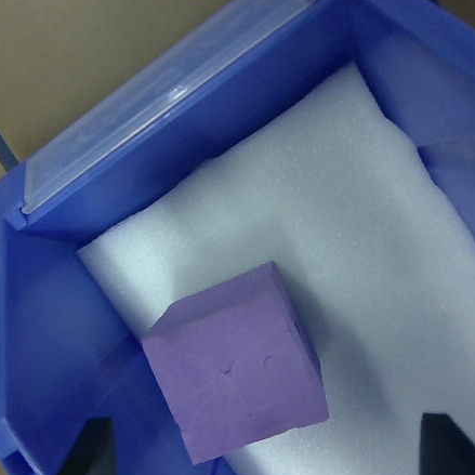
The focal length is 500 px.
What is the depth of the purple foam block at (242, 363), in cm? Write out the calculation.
Physical size ≈ 6.3 cm
Opposite edges: (164, 397), (306, 337)
Size in pixels = sqrt((306 - 164)^2 + (397 - 337)^2) = 154 px
Distance from the camera = focal length * physical size / size in pixels = 500 * 6.3 / 154 = 20.5 cm
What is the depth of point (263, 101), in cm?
23.6
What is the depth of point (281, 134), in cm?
24.7
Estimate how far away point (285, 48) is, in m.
0.211
